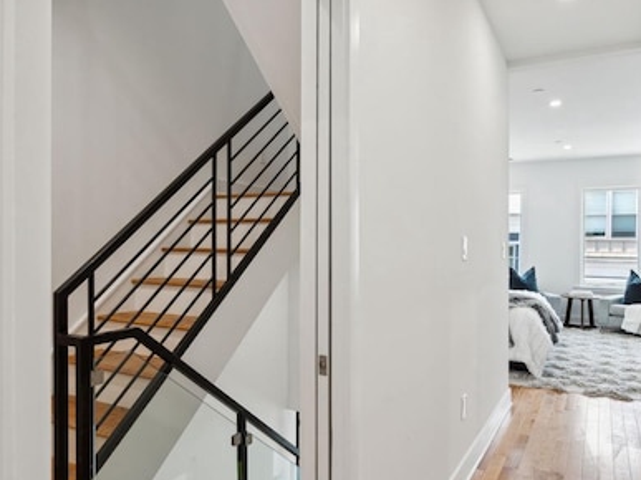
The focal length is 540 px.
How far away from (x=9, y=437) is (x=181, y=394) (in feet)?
6.00

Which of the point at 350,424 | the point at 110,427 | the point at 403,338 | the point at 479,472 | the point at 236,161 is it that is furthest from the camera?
the point at 236,161

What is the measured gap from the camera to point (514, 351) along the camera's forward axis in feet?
16.1

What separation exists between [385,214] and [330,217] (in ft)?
0.90

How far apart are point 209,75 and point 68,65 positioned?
1278 mm

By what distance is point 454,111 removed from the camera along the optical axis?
2.58m

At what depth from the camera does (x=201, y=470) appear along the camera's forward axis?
2475 mm

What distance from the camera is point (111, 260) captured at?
3.61 m

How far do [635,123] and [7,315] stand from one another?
723cm

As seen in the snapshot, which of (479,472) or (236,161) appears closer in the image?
(479,472)

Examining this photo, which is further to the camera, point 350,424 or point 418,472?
point 418,472

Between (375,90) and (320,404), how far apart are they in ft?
3.14

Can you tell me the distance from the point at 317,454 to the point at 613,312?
724 cm

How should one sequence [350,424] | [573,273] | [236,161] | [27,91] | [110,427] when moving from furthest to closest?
1. [573,273]
2. [236,161]
3. [110,427]
4. [350,424]
5. [27,91]

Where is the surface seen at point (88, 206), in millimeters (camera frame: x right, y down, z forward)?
(-1391, -198, 3350)

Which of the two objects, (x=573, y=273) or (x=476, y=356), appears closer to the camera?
(x=476, y=356)

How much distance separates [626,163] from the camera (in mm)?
8343

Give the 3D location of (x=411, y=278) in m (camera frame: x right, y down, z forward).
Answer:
(0.34, 0.15, 1.95)

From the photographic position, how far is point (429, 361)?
2.15 meters

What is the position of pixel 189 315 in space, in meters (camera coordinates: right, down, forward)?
(-0.79, 0.47, 3.32)

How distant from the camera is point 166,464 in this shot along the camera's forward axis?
238 centimetres

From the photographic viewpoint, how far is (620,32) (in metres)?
3.39

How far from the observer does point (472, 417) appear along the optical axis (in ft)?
9.42
